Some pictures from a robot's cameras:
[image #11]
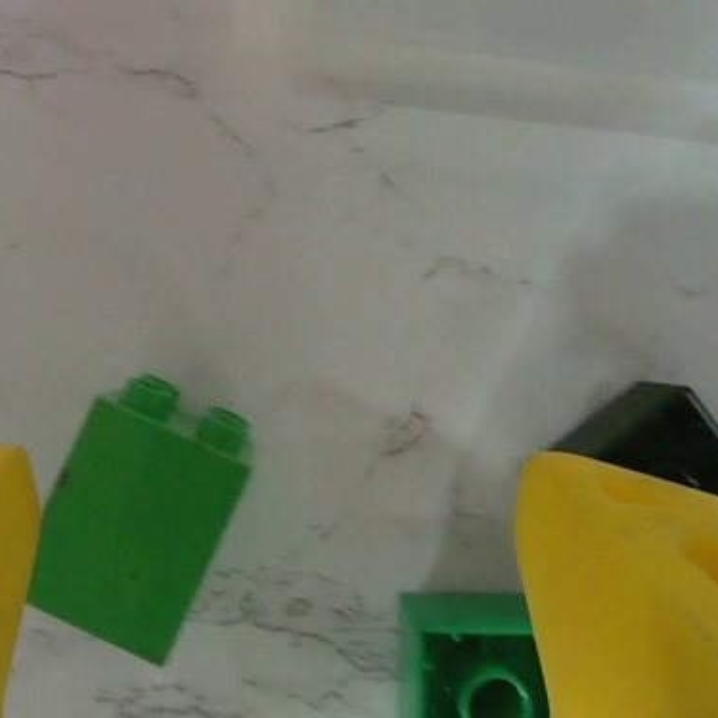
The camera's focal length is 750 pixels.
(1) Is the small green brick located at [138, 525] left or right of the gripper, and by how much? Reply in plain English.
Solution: Something like 2.5cm left.
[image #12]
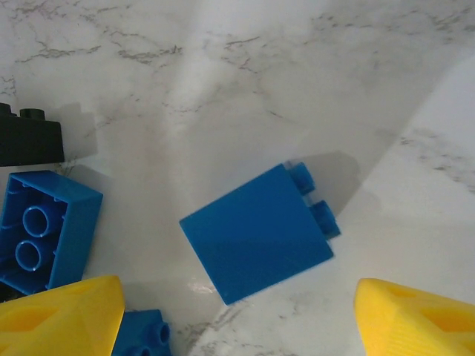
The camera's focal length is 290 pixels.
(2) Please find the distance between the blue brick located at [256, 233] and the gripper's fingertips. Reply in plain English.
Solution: About 2.0cm straight-line.
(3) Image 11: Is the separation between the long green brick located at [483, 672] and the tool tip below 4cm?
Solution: no
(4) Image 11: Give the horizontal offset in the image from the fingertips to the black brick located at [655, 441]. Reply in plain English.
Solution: Something like 7.3cm right.
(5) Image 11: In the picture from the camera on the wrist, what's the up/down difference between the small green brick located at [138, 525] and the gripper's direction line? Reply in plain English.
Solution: Looks like 3.5cm down.
